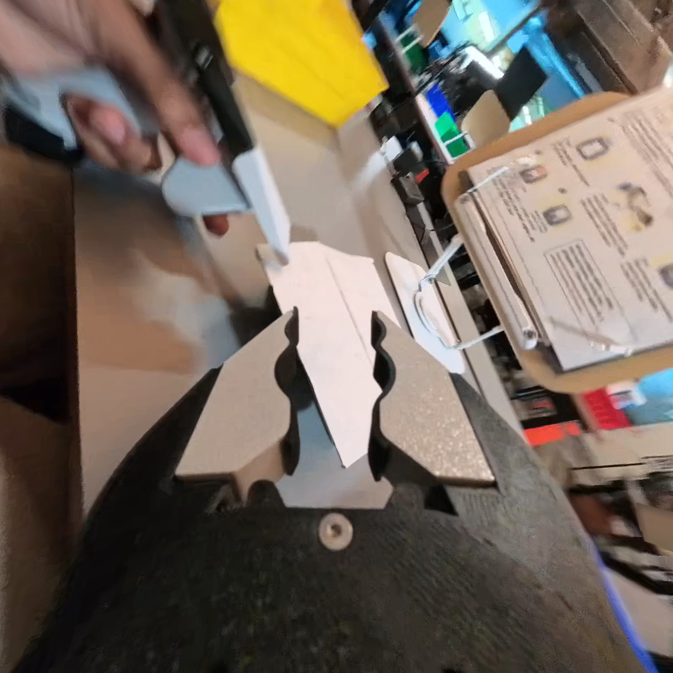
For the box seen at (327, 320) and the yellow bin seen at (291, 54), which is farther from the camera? The yellow bin
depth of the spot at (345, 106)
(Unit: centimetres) About 48.9 cm
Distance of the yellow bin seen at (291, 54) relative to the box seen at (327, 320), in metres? About 0.400 m
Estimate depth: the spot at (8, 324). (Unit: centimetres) About 22.5 cm
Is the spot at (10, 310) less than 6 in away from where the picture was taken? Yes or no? No
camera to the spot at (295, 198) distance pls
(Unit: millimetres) About 345 mm
